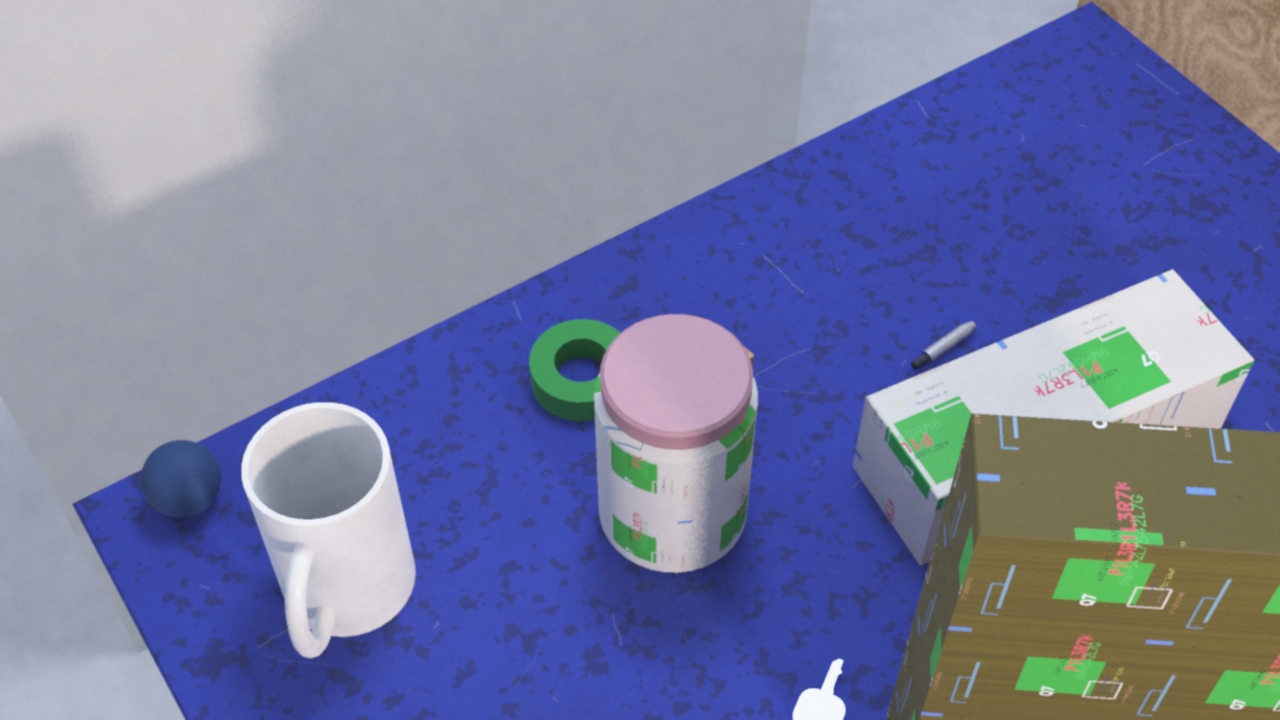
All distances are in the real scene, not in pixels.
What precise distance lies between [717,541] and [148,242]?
0.61 metres

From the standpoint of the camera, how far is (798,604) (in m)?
0.87

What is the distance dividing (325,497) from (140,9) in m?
0.43

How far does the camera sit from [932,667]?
2.133 feet

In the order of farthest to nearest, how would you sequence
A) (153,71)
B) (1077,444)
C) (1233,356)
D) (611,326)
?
(153,71), (611,326), (1233,356), (1077,444)

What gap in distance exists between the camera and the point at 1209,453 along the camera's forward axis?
1.901ft

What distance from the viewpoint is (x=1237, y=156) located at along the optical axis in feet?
3.52

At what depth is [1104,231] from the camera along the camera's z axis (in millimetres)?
1032

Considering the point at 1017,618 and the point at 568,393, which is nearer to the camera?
the point at 1017,618

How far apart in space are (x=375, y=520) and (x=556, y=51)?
2.225 feet

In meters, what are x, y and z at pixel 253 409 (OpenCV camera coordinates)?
(-0.352, 0.045, 1.478)

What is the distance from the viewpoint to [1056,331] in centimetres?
89.6

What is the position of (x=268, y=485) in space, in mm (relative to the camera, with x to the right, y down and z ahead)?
(-189, 64, 827)

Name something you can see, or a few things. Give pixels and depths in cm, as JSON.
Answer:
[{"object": "mug", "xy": [340, 548], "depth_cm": 79.2}, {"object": "jar", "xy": [674, 441], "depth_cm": 78.3}]

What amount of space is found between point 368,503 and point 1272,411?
20.80 inches

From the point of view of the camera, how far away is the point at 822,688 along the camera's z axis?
0.84 metres

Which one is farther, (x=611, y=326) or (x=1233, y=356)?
(x=611, y=326)

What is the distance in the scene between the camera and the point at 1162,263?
101.6cm
